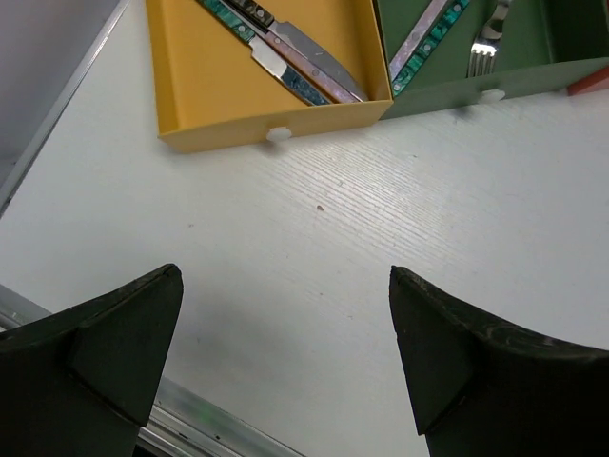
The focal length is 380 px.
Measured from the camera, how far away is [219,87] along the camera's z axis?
13.60 inches

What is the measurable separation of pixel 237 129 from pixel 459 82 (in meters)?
0.177

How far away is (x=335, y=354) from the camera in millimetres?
346

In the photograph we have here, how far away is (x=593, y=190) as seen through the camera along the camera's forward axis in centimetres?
35.4

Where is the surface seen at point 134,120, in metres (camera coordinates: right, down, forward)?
(-0.151, -0.104, 0.345)

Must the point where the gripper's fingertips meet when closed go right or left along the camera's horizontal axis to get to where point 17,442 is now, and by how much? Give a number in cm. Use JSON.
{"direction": "left", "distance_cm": 4.6}

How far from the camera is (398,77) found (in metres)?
0.342

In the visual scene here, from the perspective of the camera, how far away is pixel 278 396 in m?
0.345

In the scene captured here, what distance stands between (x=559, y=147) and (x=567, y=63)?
0.304 ft

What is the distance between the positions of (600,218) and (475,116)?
155 mm

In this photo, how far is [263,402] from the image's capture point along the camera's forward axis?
1.130 feet

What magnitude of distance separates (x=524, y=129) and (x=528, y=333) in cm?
34.0

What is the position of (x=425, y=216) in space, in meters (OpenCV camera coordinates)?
(0.120, -0.015, 0.350)

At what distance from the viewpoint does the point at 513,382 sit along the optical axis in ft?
0.204

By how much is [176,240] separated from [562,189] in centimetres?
36.8

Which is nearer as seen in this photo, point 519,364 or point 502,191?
point 519,364

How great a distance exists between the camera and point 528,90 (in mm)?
340

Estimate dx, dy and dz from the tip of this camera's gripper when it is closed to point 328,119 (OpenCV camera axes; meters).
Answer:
(0.031, -0.110, 0.160)

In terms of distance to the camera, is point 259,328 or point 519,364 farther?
point 259,328

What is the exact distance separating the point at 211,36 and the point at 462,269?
1.051ft

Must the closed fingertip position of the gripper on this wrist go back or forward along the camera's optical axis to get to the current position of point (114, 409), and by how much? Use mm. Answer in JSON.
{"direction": "back", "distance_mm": 53}

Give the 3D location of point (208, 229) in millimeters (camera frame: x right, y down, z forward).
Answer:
(-82, -2, 345)

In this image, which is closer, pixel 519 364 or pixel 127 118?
pixel 519 364

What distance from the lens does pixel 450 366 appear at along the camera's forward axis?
88 millimetres

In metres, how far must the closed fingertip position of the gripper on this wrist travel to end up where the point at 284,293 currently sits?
0.201
